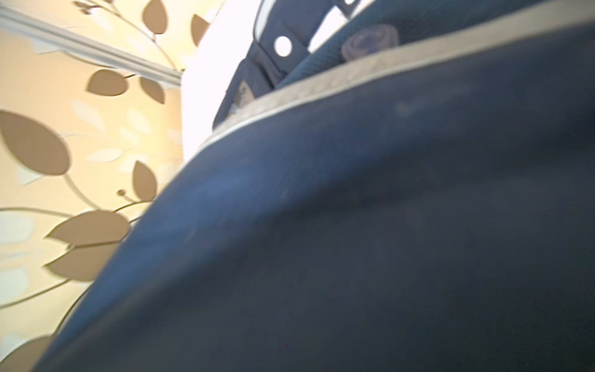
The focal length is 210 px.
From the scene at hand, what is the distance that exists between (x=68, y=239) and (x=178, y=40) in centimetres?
51.8

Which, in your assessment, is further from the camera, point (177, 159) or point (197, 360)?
point (177, 159)

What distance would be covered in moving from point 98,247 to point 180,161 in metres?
0.277

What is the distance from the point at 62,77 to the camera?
1.604 ft

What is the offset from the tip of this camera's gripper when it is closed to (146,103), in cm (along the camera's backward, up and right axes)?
(-51.1, 26.2, -45.3)

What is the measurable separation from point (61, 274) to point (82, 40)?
1.675ft

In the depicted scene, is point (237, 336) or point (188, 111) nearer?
point (237, 336)

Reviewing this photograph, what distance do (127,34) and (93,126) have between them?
0.759 ft

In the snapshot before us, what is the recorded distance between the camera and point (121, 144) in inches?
21.66

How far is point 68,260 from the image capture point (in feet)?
1.474

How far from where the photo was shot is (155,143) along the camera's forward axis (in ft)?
1.989

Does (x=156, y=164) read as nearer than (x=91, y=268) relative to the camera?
No

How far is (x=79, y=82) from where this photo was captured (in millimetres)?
509

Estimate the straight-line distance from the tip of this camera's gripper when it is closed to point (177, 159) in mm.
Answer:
676

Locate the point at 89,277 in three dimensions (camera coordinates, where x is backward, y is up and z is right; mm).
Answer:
(-468, -204, -479)

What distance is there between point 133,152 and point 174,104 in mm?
190

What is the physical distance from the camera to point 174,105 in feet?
2.161

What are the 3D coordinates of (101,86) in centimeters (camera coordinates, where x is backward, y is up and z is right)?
(-53.8, 23.1, -51.9)

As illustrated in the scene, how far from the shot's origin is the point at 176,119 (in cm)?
65.8

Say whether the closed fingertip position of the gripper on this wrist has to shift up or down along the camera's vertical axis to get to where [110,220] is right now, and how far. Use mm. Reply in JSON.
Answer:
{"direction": "down", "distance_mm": 39}

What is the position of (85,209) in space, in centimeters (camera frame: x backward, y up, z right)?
(-48.0, -6.1, -49.9)

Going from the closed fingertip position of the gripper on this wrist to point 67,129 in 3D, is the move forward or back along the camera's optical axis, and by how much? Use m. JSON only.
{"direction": "forward", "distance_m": 0.386}

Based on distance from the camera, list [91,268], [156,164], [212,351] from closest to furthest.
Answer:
1. [212,351]
2. [91,268]
3. [156,164]

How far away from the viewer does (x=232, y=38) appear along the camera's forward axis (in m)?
0.412

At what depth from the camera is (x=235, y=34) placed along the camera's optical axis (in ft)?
1.321

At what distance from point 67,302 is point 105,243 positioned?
0.385 ft

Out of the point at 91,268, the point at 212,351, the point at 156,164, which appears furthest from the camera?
the point at 156,164
